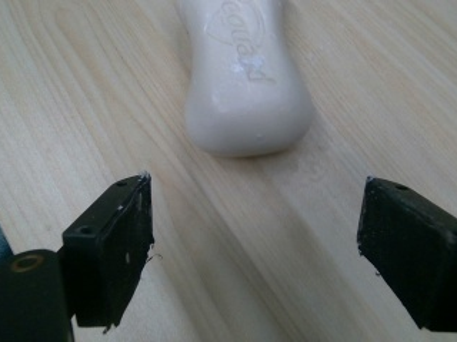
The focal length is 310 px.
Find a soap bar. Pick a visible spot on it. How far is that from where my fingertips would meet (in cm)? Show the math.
Where the fingertips would meet: at (249, 194), depth ≈ 11.2 cm
Soap bar: at (244, 79), depth ≈ 11.3 cm
Ahead = object depth - fingertip depth = 11.3 - 11.2 = 0.1 cm
Right of the fingertips ≈ -0.2 cm
Down from the fingertips ≈ -4.2 cm
Straight-line distance = √(ahead² + right² + down²) = √(0.1² + (-0.2)² + (-4.2)²) = 4.2 cm
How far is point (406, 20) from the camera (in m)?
0.155
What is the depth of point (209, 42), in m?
0.118
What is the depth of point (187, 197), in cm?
13.5
